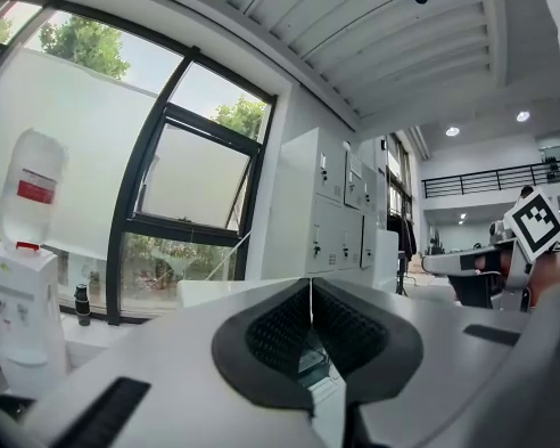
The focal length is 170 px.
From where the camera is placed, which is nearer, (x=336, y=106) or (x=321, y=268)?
(x=321, y=268)

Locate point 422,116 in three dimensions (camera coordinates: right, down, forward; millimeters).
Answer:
(1677, -1242, 1356)

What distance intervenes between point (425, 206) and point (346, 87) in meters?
5.626

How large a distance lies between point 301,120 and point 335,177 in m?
0.839

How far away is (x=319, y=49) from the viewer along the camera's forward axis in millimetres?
1169

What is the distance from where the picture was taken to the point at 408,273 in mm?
4071

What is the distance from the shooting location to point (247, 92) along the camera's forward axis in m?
1.490

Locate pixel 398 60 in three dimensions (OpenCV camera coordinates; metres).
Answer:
(1.174, -1.658, 1.012)

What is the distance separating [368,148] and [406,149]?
4.409 metres

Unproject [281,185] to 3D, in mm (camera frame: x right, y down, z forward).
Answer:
(8, -274, 1202)

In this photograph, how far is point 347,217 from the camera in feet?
3.763

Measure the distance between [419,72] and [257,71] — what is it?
177.6cm

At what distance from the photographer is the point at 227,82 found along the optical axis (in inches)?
53.31

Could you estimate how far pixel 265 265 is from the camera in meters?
1.211

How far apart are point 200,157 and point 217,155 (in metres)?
0.150

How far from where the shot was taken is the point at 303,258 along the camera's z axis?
0.924 m

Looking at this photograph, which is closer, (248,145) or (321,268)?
(321,268)

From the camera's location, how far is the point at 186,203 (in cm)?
136.0

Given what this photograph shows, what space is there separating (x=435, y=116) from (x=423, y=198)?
5125 millimetres

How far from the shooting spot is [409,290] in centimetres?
267.6

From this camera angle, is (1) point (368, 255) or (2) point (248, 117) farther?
(2) point (248, 117)
